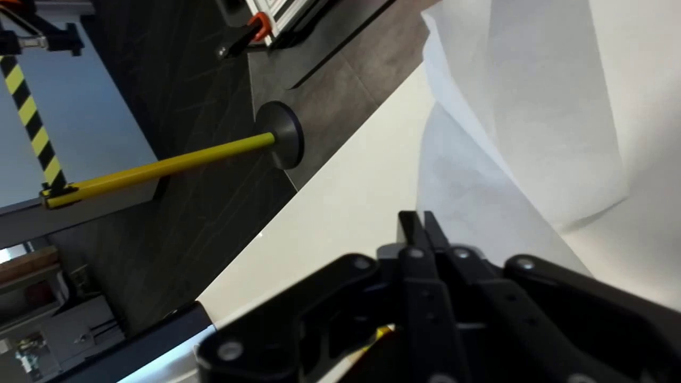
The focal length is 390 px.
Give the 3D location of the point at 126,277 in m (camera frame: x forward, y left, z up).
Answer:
(5.491, 3.056, -1.198)

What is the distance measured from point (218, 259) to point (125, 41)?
1.873 metres

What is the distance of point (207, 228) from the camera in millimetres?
3203

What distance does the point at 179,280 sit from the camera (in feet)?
13.315

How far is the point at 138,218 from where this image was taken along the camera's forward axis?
430.9 centimetres

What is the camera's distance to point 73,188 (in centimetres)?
135.8

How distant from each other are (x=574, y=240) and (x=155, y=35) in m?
3.019

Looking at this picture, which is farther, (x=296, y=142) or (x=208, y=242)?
(x=208, y=242)

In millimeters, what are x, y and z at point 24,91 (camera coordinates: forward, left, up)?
(1247, 1019, 324)

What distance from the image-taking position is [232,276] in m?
0.911

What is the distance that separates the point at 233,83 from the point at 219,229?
125.9 cm

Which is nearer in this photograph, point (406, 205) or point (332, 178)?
point (406, 205)

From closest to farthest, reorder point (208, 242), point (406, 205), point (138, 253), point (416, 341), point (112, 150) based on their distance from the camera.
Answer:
point (416, 341)
point (406, 205)
point (112, 150)
point (208, 242)
point (138, 253)

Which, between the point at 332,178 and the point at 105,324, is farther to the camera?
the point at 105,324

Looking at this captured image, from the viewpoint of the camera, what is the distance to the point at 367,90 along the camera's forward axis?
1617 millimetres

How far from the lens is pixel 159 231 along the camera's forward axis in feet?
13.096

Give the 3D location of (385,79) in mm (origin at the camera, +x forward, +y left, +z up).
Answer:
(1541, -166, 447)

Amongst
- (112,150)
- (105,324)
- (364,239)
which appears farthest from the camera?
(105,324)

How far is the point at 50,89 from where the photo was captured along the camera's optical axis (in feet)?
9.487

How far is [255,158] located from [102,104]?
159.0 centimetres

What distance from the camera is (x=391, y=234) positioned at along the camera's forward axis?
52.9cm

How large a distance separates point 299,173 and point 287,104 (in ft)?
1.216

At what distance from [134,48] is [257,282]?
9.398ft
